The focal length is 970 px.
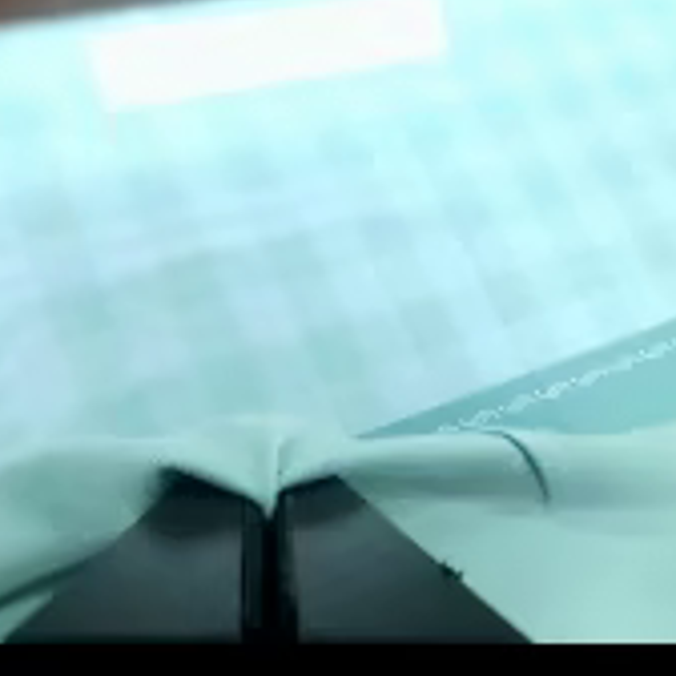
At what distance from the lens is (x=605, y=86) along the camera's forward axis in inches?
34.22

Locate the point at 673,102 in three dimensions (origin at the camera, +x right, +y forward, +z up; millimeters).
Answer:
(304, 892, 214)

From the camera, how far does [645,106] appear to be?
34.53 inches

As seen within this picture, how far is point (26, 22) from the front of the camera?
2.231 ft

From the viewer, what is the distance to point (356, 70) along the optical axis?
773mm

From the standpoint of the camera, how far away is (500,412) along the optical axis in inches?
27.43

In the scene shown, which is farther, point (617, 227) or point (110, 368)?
point (617, 227)

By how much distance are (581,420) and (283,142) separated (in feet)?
0.985

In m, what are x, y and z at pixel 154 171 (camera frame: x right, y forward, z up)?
(-0.128, 0.669, 0.117)

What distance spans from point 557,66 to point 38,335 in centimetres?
52.0

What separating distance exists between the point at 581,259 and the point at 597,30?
24.9 centimetres

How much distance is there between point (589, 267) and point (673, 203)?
0.120 metres

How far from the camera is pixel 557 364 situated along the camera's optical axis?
2.404 feet

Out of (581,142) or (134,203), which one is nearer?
(134,203)

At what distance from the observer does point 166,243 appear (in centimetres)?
65.1

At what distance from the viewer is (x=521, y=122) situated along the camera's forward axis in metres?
0.818

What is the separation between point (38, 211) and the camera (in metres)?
0.625

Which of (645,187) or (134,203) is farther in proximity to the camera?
(645,187)

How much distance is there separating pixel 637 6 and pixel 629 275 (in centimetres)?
30.0

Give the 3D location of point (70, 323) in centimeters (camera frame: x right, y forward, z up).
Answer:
(-16.9, 60.4, 0.9)
